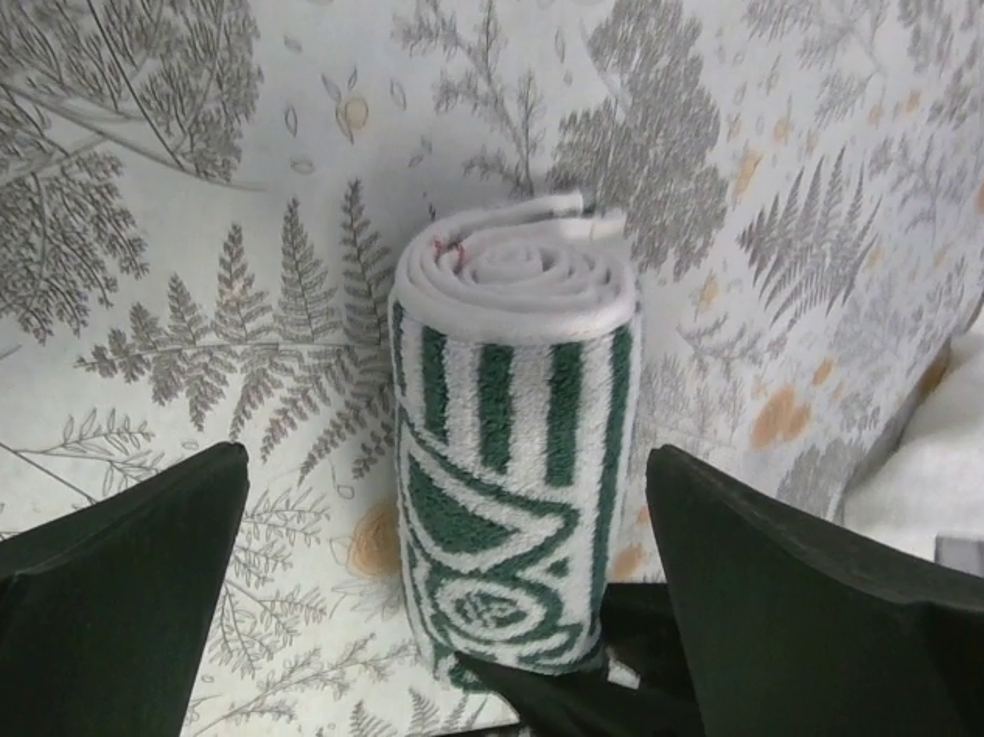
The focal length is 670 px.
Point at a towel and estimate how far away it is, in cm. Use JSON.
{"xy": [515, 317], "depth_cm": 16.3}
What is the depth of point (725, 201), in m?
0.308
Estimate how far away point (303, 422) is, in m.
0.220
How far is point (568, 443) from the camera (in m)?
0.175
